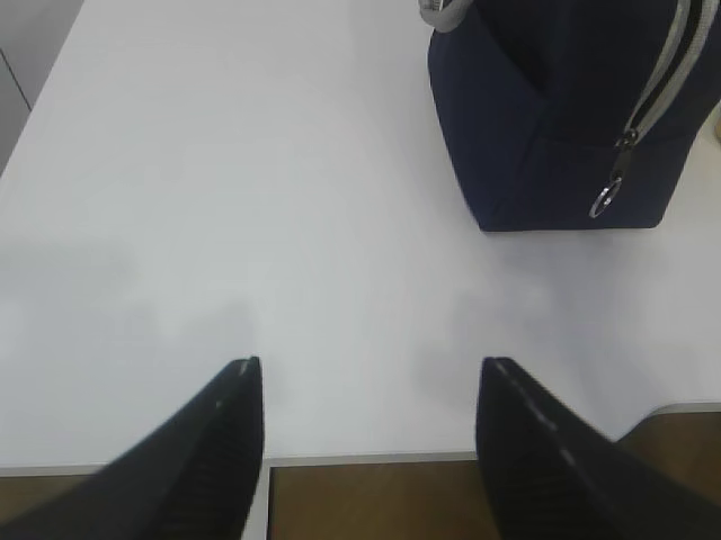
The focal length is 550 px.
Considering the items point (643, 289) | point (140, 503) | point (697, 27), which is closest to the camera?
point (140, 503)

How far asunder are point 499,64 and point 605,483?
25.7 cm

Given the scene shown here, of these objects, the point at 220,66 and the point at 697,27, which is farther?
the point at 220,66

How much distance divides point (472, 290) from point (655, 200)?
0.115 m

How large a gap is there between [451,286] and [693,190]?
0.200m

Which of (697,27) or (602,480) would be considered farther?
(697,27)

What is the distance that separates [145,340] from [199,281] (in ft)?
0.139

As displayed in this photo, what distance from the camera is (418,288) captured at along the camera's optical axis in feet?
1.041

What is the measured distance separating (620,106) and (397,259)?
0.141 meters

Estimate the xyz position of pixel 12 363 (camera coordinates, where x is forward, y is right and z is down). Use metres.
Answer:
(0.265, -0.167, 0.052)

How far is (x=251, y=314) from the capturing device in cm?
29.6

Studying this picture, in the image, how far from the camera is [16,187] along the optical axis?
13.11 inches

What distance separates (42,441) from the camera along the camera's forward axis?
0.245 metres

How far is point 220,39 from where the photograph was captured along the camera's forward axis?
452 millimetres

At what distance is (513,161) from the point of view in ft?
0.956

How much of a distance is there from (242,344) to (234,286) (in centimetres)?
3.7

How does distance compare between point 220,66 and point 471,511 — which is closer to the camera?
point 471,511

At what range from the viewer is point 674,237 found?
1.176ft

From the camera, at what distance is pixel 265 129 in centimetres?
39.0

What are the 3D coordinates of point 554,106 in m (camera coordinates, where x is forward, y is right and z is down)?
(0.257, 0.088, -0.069)

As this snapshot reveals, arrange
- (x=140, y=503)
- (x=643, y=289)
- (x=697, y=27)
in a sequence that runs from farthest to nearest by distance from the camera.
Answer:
1. (x=643, y=289)
2. (x=697, y=27)
3. (x=140, y=503)

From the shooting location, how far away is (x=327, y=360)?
28.4cm

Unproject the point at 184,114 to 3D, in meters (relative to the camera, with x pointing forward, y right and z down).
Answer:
(0.390, -0.126, -0.099)
